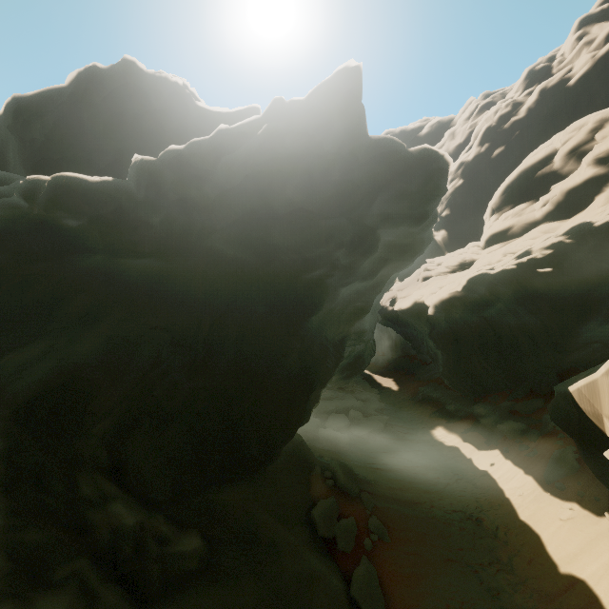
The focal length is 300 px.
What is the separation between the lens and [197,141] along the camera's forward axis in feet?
44.9

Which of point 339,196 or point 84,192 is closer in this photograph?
point 339,196

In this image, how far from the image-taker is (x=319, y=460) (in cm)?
1395

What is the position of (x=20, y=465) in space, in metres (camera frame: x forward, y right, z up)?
(7.59, -7.08, -4.02)

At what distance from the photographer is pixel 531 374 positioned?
21781 mm

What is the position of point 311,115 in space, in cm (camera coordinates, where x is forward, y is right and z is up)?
(1229, 29, 762)

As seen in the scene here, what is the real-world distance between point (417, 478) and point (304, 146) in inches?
650

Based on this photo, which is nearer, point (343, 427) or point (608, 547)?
point (608, 547)

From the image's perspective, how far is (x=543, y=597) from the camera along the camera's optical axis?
959cm

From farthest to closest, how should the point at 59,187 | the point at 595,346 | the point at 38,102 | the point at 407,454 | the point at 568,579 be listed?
the point at 38,102 > the point at 595,346 > the point at 407,454 > the point at 59,187 > the point at 568,579

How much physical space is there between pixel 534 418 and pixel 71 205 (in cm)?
2736

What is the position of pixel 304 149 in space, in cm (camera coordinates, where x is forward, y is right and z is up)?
(1154, -2, 586)

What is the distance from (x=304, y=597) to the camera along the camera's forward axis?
8570mm

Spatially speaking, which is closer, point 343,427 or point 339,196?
point 339,196

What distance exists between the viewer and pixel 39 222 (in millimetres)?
13273

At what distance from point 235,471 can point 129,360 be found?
5.20m

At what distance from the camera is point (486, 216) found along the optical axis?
36.3 m

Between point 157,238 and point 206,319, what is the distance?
20.9 ft

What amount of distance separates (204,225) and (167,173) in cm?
267

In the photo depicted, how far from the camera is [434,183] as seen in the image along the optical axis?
1193 centimetres

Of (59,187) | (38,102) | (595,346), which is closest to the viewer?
(59,187)

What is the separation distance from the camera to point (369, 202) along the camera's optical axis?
39.0 feet

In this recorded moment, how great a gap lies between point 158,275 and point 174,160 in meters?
5.10
